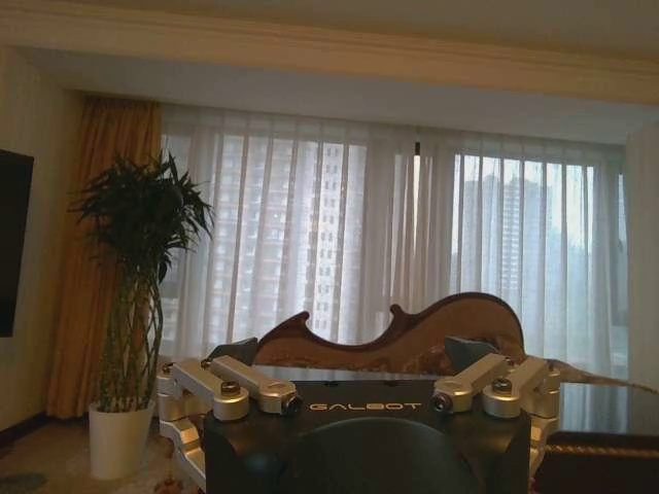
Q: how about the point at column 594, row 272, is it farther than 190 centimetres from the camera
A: Yes
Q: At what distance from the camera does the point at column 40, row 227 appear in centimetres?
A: 255
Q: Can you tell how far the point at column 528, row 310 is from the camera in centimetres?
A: 315
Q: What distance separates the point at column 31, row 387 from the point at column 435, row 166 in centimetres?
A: 324
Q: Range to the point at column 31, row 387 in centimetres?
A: 261
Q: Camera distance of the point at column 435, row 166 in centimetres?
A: 323
